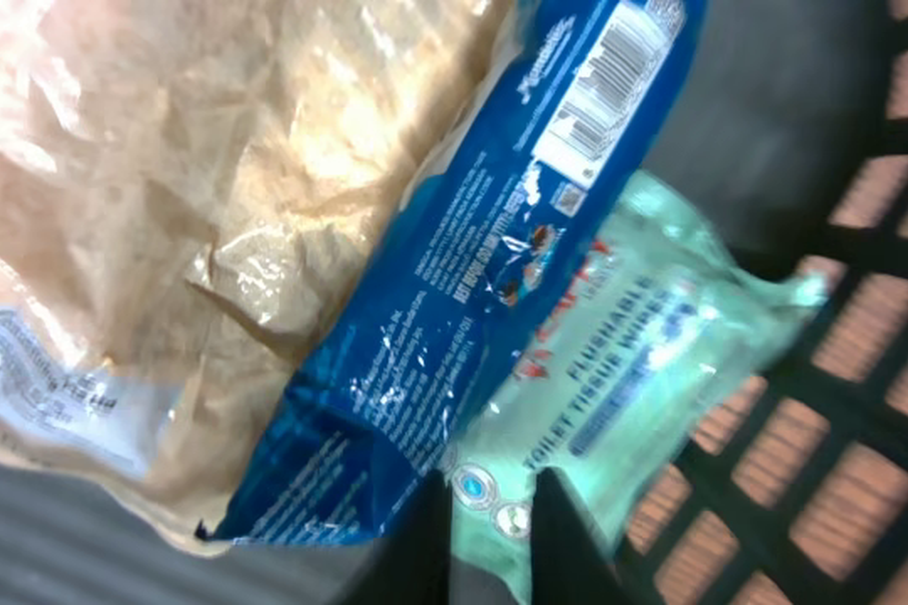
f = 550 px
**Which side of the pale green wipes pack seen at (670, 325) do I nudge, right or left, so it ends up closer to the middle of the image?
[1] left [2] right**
[2]

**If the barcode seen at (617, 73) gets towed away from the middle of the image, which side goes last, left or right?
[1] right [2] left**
[2]

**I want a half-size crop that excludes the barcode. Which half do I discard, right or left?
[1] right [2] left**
[1]

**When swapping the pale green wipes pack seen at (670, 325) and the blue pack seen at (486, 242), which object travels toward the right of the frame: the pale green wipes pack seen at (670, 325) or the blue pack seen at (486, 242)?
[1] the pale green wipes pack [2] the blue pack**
[2]

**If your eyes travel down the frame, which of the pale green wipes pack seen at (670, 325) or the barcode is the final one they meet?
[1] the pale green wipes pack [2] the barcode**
[1]

